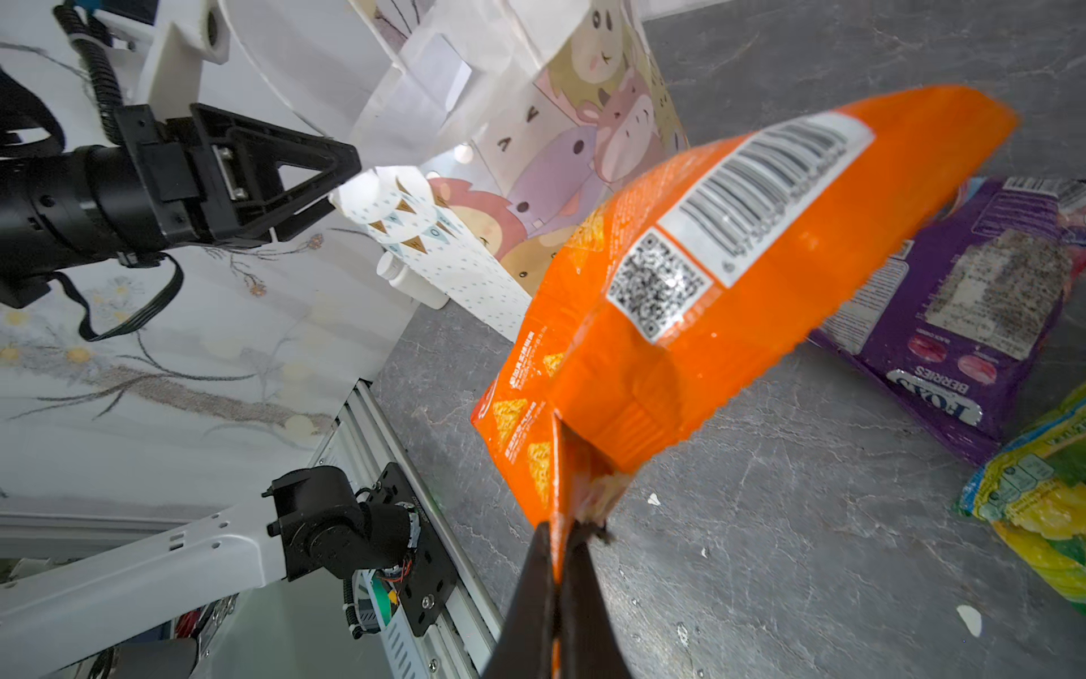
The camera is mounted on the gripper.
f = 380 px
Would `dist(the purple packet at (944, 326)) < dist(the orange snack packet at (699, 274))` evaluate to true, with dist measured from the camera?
No.
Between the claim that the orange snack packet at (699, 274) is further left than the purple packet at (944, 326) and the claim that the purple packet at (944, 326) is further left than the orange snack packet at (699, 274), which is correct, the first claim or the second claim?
The first claim.
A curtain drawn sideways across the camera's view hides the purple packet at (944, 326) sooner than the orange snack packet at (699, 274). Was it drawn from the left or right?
Right.
